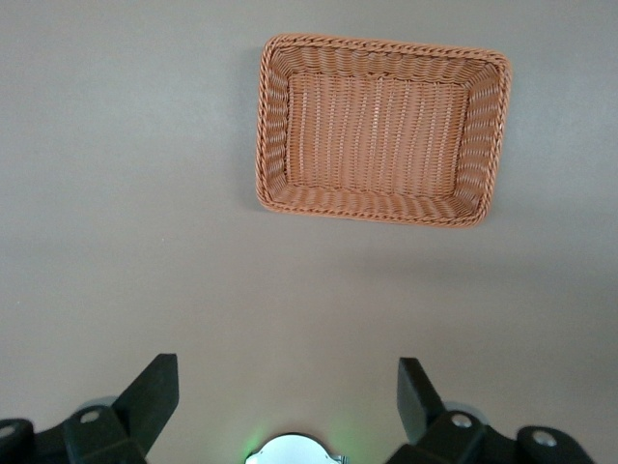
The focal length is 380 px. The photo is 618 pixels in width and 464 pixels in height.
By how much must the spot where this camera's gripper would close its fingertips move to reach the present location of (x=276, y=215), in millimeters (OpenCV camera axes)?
(-49, -97, 460)

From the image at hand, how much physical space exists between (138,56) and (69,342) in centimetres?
52.3

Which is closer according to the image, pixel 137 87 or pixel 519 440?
pixel 519 440

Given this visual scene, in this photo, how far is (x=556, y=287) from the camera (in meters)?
0.639

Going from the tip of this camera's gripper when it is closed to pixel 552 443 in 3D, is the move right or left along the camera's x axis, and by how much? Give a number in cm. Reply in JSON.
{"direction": "right", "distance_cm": 7.1}

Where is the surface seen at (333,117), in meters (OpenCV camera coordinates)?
(0.033, -0.184, 0.581)

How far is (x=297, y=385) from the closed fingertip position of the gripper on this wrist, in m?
0.574

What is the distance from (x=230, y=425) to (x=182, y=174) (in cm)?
48.4

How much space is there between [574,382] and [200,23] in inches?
34.76

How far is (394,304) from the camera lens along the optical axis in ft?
2.146

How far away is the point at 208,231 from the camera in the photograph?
63.4 centimetres

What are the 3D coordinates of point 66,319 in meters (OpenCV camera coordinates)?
(-0.450, 0.152, 0.679)

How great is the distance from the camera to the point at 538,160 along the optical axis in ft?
1.941

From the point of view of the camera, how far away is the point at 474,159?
0.559m

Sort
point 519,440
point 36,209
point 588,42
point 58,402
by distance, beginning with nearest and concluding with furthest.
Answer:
point 519,440
point 588,42
point 36,209
point 58,402

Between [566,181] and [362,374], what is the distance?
18.71 inches

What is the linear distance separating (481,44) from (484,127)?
0.424 ft

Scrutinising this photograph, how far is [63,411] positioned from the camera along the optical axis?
0.725m

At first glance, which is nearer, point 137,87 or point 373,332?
point 137,87

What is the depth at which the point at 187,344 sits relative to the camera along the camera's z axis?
0.684 meters

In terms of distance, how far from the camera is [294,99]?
0.575m

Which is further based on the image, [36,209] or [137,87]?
[36,209]

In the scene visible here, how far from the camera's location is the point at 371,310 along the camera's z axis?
0.658 m

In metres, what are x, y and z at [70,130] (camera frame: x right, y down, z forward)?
(-0.393, -0.172, 0.602)

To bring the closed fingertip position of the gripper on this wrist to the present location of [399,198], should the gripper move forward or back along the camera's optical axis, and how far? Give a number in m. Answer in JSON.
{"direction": "forward", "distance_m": 0.435}

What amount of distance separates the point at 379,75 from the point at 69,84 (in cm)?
48.5

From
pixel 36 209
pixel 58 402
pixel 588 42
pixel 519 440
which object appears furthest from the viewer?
pixel 58 402
